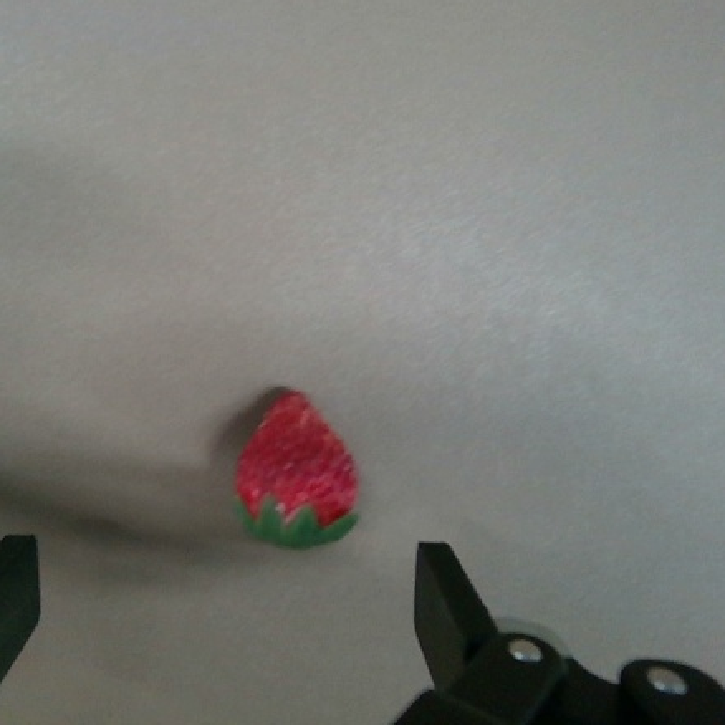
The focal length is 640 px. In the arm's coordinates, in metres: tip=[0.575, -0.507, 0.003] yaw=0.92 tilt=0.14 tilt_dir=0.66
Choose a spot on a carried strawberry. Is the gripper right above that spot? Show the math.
Carried strawberry: pixel (298, 484)
Going straight down, the gripper lands at: (226, 564)
Error right in the image ≈ 0.015 m
Error up in the image ≈ 0.030 m
Image right, in the arm's axes = (cos(yaw), sin(yaw)) = (cos(0.92), sin(0.92)) = (0.606, 0.796)
Image up, in the arm's axes = (-sin(yaw), cos(yaw)) = (-0.796, 0.606)
Move = error right * image right + error up * image up = 0.015 * (0.606, 0.796) + 0.030 * (-0.796, 0.606) = (-0.015, 0.030) m
New position = tip + move = (0.575, -0.507) + (-0.015, 0.030) = (0.560, -0.477) m
Length of the move = sqrt((-0.015)^2 + 0.030^2) = 0.034 m
Lined up (within 0.02 m)? 0.034 >= 0.02, so no
